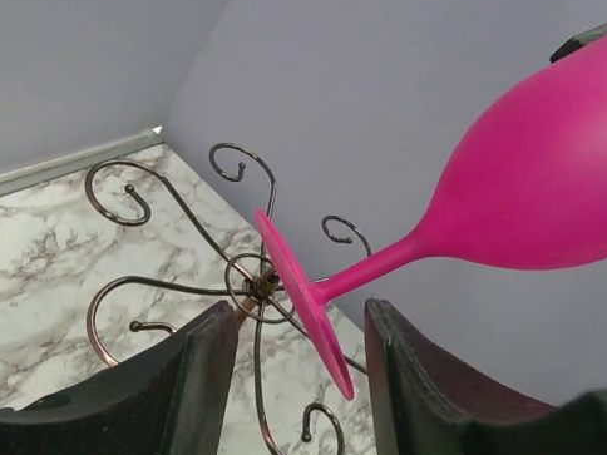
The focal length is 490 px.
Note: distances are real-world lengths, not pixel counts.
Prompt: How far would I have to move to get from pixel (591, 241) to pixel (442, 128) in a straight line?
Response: Looks like 62.1 cm.

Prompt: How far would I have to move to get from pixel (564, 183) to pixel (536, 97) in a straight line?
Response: Looks like 3.4 cm.

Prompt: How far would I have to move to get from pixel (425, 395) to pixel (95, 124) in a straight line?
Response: Looks like 80.7 cm.

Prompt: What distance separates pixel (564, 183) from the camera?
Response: Around 16.1 cm.

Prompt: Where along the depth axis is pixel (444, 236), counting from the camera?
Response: Maybe 17.8 cm.

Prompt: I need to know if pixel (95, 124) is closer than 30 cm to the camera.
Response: No

